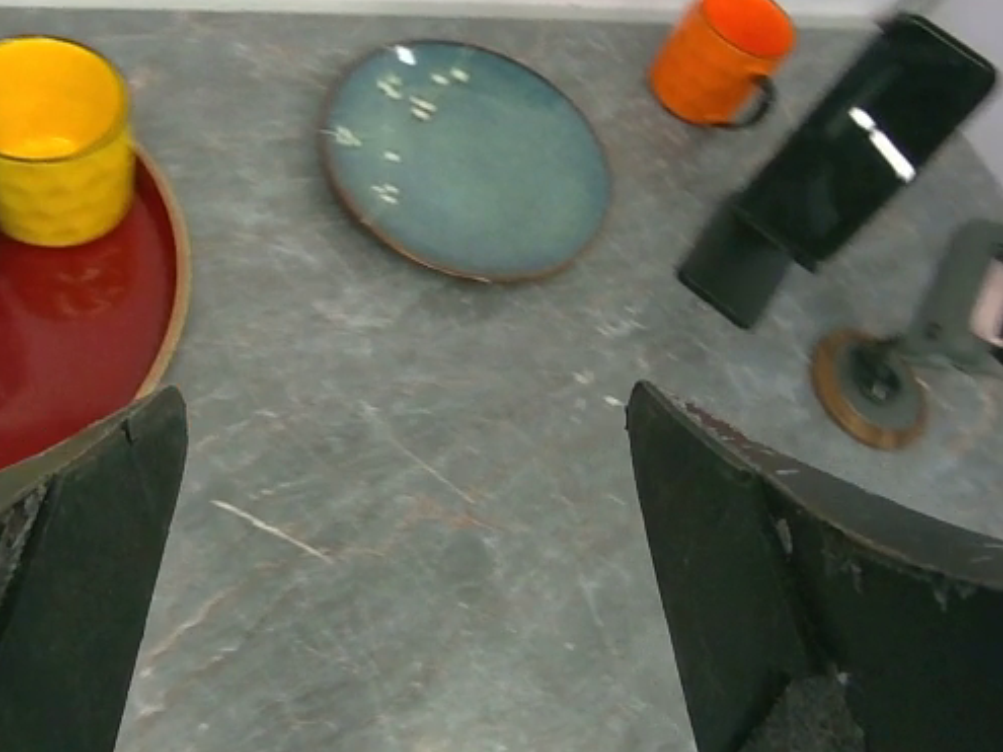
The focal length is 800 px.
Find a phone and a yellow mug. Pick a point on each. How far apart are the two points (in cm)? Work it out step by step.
Phone: at (918, 80), depth ~ 47.0 cm
Yellow mug: at (35, 104), depth ~ 44.5 cm
Gap in the image plane ~ 51.6 cm
Depth gap = 47.0 - 44.5 = 2.5 cm
Total distance = sqrt(gap in the image plane**2 + depth gap**2) = sqrt(51.6**2 + 2.5**2) = 51.7 cm
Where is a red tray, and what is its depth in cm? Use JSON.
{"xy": [67, 333], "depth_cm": 43.9}
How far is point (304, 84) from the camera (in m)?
0.580
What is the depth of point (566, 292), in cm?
54.8
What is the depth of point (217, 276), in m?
0.485
